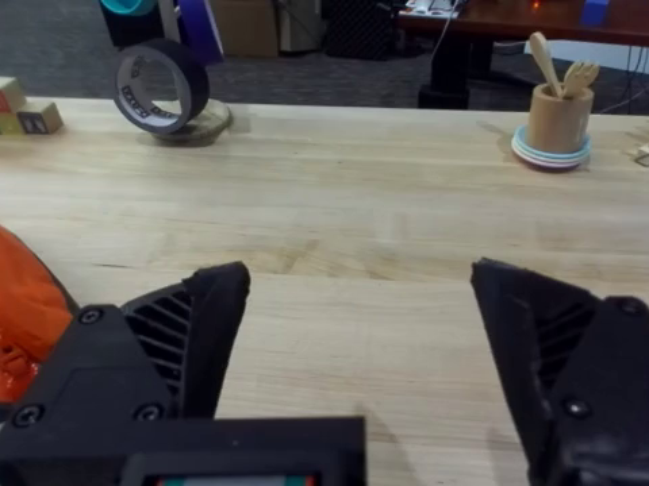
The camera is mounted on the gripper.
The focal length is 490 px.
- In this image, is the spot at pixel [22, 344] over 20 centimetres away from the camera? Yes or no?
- Yes.
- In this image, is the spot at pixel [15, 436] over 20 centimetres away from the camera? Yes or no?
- No.
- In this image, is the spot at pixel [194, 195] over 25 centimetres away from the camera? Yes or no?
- Yes.
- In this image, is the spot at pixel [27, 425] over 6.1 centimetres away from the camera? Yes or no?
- Yes.
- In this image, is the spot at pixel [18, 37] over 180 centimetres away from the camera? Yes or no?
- Yes.
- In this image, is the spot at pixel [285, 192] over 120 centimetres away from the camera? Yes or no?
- No.
